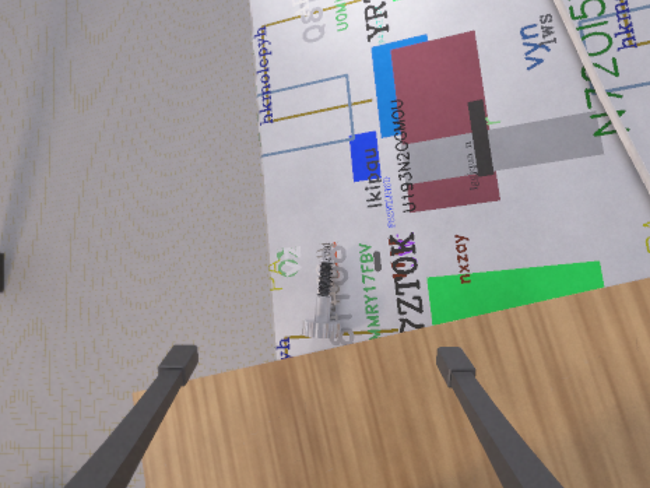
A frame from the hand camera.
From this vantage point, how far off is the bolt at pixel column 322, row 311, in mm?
208 millimeters
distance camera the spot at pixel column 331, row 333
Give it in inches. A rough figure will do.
8 inches
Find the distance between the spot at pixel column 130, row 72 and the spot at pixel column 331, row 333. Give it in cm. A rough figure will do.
149 centimeters
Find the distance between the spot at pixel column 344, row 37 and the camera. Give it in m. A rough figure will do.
0.23 meters
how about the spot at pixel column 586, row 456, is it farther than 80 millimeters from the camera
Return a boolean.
True
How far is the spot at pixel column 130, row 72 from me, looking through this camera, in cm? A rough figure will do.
139 centimeters
